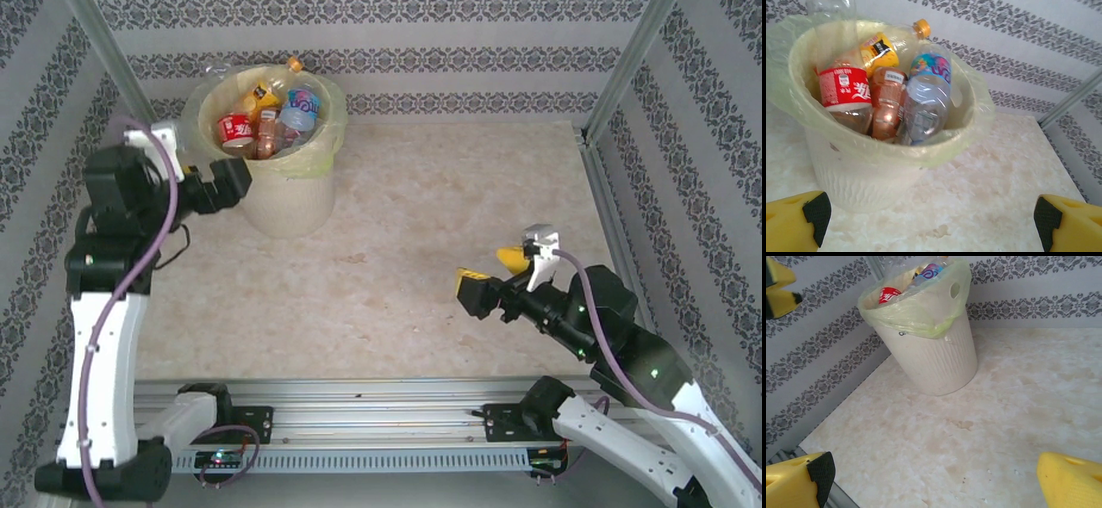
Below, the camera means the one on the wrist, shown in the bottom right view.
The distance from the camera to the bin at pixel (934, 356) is 50.9 cm.
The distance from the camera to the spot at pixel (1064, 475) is 7.5 cm.
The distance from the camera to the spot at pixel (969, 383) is 60.8 cm.
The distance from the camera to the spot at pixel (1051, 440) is 40.5 cm.
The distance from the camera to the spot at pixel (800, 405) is 74.6 cm.
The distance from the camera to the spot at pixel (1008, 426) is 46.1 cm.
